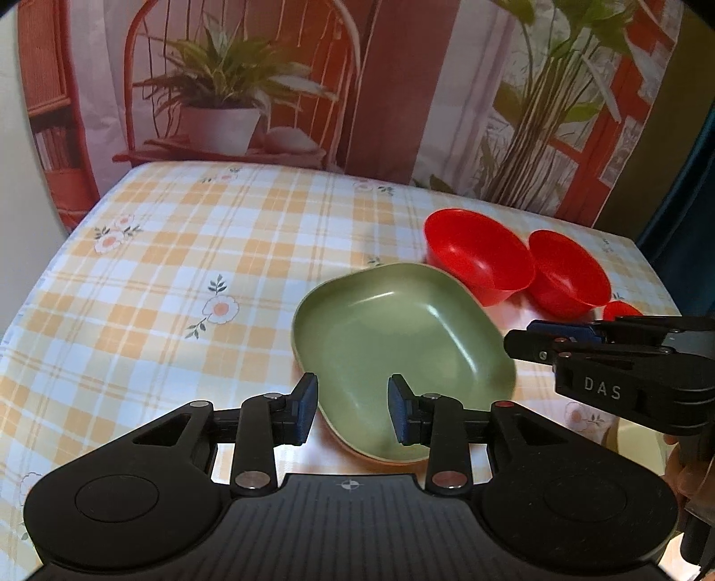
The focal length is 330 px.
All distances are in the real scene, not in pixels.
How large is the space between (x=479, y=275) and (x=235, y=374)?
0.848ft

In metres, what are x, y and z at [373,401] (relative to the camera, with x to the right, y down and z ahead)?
(0.016, 0.067, 0.219)

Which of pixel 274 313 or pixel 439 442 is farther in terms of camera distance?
pixel 274 313

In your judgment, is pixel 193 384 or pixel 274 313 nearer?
pixel 193 384

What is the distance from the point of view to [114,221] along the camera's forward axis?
0.327m

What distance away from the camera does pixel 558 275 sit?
0.356 m

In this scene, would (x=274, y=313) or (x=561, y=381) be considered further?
(x=274, y=313)

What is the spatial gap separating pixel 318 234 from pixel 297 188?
3.83 inches

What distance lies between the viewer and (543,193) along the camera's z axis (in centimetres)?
50.9

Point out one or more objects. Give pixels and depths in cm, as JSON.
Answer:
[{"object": "rounded-square olive-green plastic plate", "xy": [402, 353], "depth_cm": 24.6}, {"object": "orange-and-white checked floral cloth", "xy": [179, 268], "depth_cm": 29.2}]

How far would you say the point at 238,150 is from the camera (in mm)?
503

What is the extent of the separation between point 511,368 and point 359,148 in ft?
1.425

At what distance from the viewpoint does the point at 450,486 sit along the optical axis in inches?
2.26

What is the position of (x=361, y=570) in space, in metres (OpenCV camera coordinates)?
(0.002, 0.040, 0.038)

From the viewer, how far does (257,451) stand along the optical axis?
70 mm

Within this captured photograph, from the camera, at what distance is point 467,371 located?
0.790 feet

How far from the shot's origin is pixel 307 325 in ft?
0.785

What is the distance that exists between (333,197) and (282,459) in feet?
1.021
